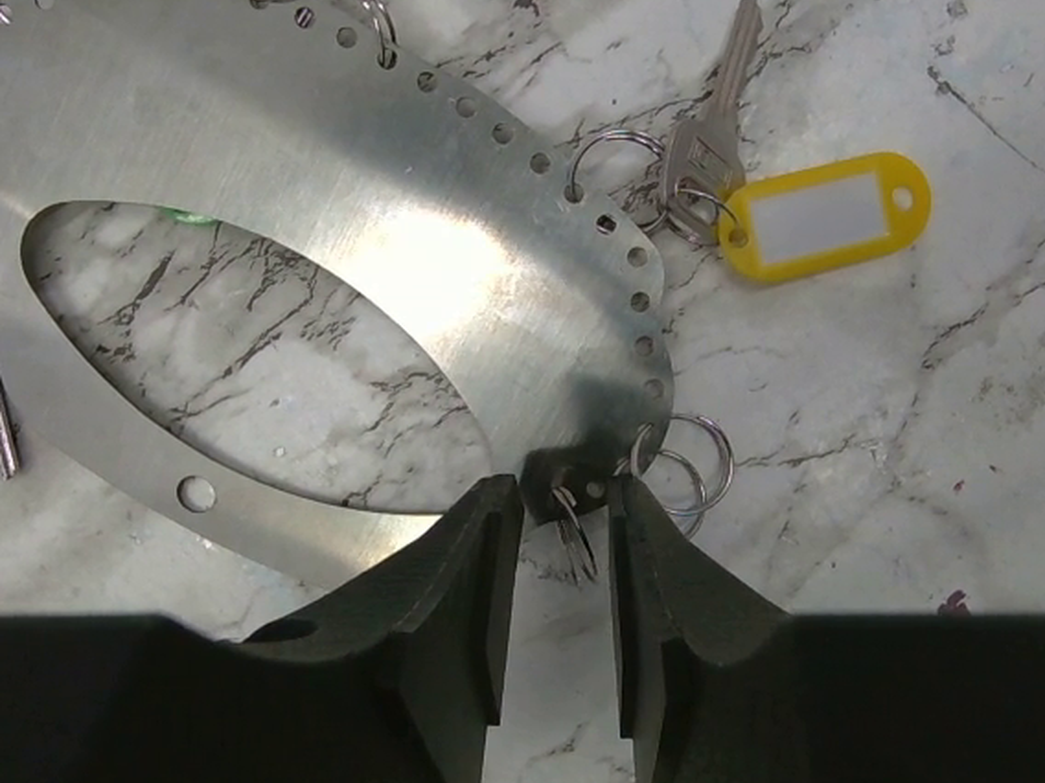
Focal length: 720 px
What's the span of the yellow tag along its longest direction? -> Approx. 1.9 inches
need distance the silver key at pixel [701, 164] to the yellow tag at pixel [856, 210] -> Approx. 1.4 inches
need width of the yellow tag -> Approx. 0.9 inches
